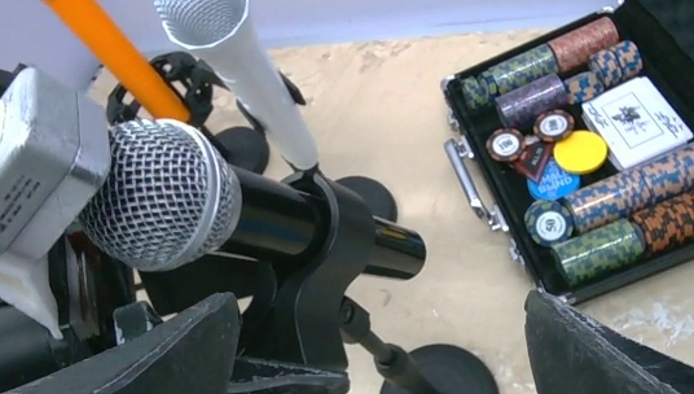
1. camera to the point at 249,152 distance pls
73.7 cm
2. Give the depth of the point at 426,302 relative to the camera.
54.8 cm
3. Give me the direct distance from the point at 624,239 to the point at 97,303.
41.4 cm
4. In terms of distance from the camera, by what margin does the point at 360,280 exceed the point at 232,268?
30.3 cm
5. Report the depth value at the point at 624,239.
45.9 cm
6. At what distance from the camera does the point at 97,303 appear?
19.8 cm
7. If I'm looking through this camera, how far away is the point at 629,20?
58.9 cm
